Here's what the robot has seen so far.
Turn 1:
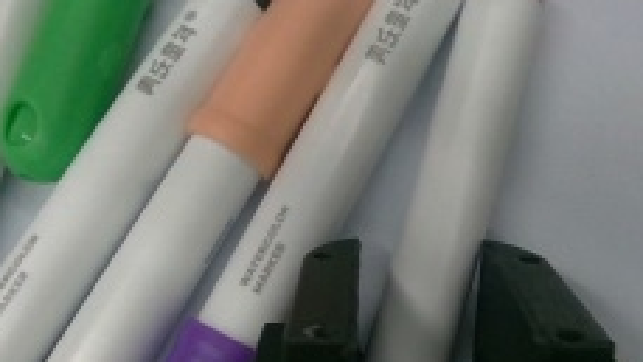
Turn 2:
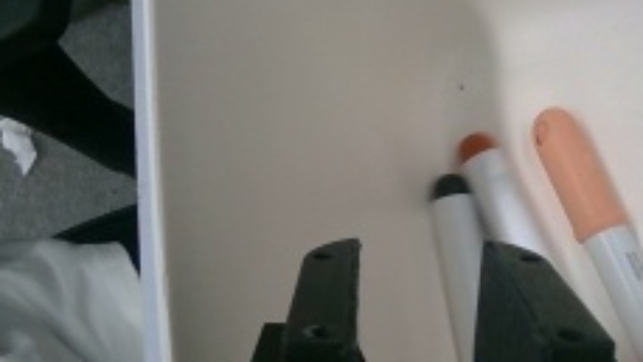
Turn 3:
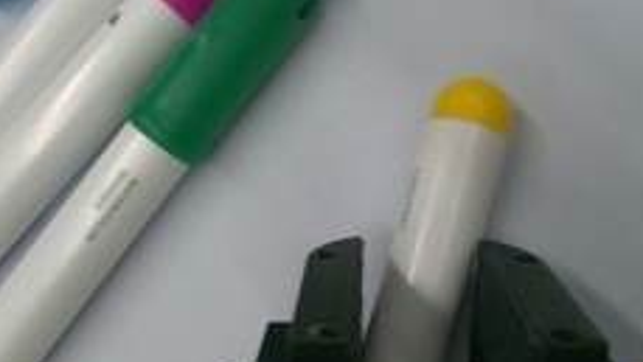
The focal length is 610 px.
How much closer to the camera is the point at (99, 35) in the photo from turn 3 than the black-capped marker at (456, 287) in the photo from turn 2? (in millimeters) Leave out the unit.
72
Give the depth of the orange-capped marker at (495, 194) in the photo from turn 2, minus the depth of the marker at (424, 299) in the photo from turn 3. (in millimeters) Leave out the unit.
106
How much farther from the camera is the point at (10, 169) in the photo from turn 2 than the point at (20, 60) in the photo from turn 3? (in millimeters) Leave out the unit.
1195
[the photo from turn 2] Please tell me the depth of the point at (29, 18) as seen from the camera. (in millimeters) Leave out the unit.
315
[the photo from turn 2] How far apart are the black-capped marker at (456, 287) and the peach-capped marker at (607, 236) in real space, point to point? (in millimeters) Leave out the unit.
51
